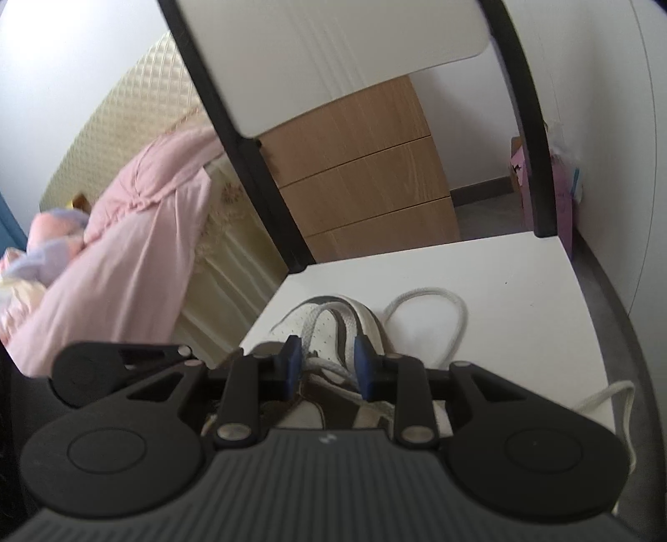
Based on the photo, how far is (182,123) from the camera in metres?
0.922

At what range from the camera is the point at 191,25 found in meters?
0.264

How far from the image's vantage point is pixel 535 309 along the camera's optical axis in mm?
205

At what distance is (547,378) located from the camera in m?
0.159

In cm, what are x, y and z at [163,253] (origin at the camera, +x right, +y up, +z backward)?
(-31.3, 3.0, -54.7)

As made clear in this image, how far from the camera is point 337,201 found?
0.695m

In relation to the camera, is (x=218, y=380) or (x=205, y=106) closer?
(x=218, y=380)

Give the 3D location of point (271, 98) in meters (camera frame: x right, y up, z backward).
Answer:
(-0.058, 0.184, -0.297)

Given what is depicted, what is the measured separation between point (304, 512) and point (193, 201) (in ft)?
2.330

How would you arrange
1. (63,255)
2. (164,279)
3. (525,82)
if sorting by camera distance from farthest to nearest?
(63,255)
(164,279)
(525,82)

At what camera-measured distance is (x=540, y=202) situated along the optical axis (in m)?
0.243

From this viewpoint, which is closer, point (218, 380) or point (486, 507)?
point (486, 507)

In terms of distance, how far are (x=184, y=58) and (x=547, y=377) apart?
1.571ft

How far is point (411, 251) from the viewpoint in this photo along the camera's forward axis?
0.340 meters

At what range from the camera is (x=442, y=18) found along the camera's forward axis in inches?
7.40

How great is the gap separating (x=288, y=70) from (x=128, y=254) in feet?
1.409

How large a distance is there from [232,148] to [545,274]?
1.182 ft

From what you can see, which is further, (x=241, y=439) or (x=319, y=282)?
(x=319, y=282)

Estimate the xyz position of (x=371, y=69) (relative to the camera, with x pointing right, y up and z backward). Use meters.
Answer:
(0.043, 0.184, -0.244)

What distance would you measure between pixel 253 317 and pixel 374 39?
2.087 feet

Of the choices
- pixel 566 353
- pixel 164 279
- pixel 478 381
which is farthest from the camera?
pixel 164 279

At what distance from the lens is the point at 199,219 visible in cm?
65.1

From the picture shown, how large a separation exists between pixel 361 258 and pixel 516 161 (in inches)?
21.96
